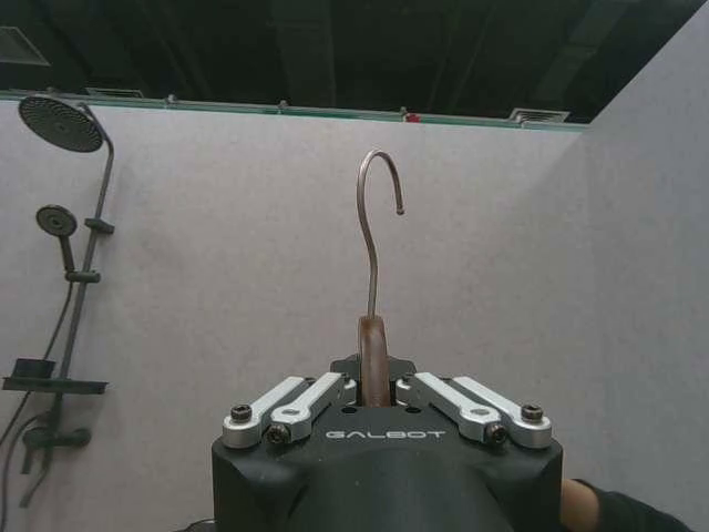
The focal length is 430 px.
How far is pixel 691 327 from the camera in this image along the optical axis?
112.2cm

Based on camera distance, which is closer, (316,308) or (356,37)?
(316,308)

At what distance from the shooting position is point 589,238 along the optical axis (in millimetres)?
1605

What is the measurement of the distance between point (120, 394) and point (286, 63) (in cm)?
311.0

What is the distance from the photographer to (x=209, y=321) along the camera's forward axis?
1.511 meters

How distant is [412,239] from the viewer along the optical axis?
1.596m

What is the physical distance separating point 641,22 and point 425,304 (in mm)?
3159

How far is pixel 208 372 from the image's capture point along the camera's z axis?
146.8 centimetres

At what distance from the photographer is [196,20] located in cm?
335.7

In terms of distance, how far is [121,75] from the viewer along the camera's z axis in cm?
389.7

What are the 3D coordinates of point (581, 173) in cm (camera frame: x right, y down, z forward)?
(89.6, -37.1, 166.8)

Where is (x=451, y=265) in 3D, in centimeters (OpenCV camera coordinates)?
(36.8, -1.3, 157.4)

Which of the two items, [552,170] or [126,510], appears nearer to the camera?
[126,510]

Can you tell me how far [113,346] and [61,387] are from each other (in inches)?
7.83

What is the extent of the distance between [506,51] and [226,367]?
3.409 m

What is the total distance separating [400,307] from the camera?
153.4cm

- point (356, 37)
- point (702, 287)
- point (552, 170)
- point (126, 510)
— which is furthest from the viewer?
point (356, 37)

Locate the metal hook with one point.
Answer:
(363, 214)
